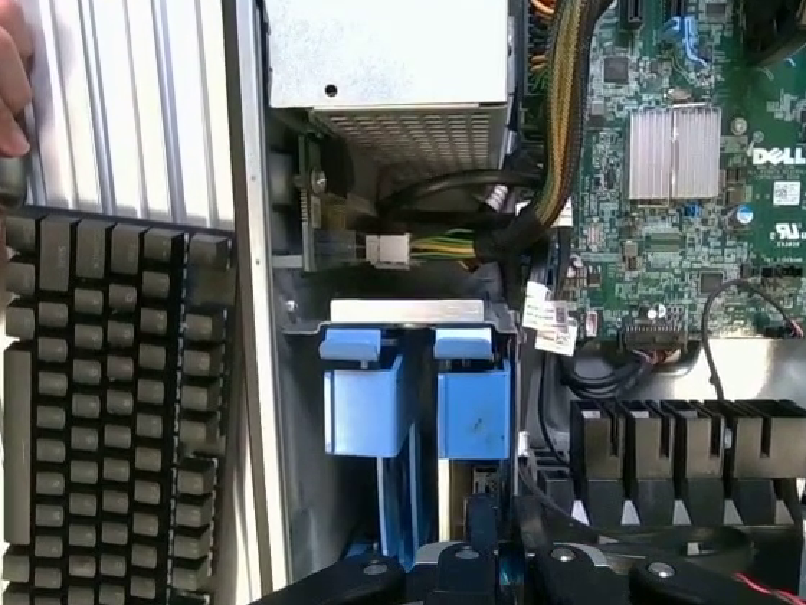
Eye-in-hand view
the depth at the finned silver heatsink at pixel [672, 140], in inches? 11 inches
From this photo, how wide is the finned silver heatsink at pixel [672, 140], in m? 0.04 meters
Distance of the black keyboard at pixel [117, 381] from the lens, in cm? 31 centimeters
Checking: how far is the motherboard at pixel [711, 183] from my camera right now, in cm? 28 centimeters
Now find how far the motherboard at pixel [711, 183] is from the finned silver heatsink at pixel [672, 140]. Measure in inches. 1 inch
